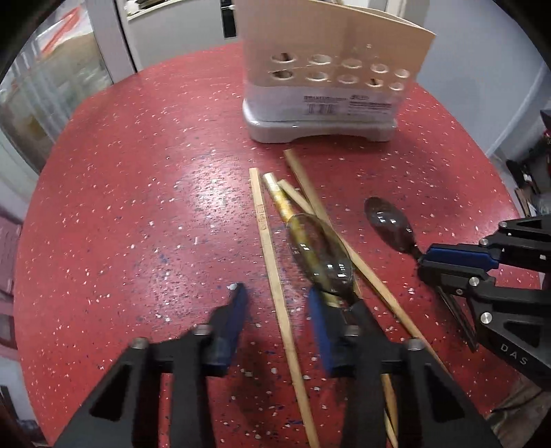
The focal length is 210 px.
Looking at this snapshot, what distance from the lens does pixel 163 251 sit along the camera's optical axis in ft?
0.50

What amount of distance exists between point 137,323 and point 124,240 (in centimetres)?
7.5

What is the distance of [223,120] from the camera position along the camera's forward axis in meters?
0.21

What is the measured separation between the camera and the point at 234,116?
0.709 feet

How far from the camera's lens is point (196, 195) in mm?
172

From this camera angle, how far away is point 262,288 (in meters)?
0.14

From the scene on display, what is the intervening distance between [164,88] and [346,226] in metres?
0.37

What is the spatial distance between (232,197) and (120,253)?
0.11m

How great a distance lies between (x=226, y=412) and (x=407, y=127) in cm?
36.2

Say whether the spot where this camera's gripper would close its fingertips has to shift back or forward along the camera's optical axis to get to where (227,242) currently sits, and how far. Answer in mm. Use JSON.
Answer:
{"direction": "forward", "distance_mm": 25}

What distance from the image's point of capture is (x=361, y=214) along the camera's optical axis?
16.7 centimetres

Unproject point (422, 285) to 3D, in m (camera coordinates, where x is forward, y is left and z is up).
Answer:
(0.143, -0.120, -0.041)

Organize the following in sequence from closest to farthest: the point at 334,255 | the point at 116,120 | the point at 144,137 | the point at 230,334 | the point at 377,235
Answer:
the point at 230,334 < the point at 334,255 < the point at 377,235 < the point at 144,137 < the point at 116,120

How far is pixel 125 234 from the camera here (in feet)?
0.52

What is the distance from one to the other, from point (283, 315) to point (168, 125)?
0.25 m

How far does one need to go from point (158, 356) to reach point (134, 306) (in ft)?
0.33

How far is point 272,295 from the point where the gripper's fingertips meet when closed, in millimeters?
13

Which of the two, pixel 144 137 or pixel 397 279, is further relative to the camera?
pixel 144 137

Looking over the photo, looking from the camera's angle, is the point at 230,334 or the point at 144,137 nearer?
the point at 230,334

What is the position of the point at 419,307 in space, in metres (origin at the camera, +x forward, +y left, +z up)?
(0.136, -0.114, -0.058)

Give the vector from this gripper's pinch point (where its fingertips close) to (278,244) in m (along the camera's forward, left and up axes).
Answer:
(0.025, -0.001, 0.029)

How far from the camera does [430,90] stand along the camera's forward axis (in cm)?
36.6

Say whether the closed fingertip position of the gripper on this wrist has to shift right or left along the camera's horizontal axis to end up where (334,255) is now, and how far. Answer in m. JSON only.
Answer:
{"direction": "right", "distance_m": 0.036}

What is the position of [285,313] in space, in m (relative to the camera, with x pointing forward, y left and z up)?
(0.136, -0.005, -0.052)

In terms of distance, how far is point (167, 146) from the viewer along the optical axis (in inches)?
7.81

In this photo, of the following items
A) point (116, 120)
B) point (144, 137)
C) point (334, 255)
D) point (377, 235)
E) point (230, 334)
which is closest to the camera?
point (230, 334)

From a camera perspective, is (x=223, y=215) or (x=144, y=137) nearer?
(x=223, y=215)
